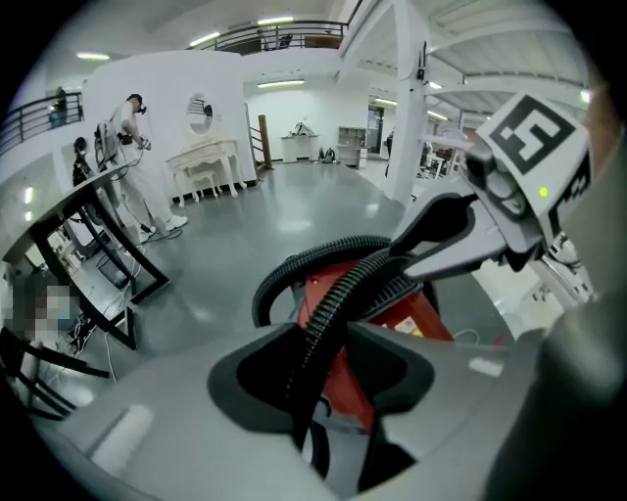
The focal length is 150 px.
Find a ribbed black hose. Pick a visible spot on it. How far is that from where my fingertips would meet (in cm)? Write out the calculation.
Where the fingertips would meet: pixel (328, 318), depth ≈ 11.0 cm
Ribbed black hose: pixel (360, 246), depth ≈ 22.2 cm
Forward = object depth - fingertip depth = 22.2 - 11.0 = 11.2 cm
Right of the fingertips ≈ 5.6 cm
Down from the fingertips ≈ -6.0 cm
Distance = √(forward² + right² + down²) = √(11.2² + 5.6² + (-6.0)²) = 13.9 cm
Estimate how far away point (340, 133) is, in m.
3.907
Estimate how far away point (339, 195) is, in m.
1.729
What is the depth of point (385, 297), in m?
0.161
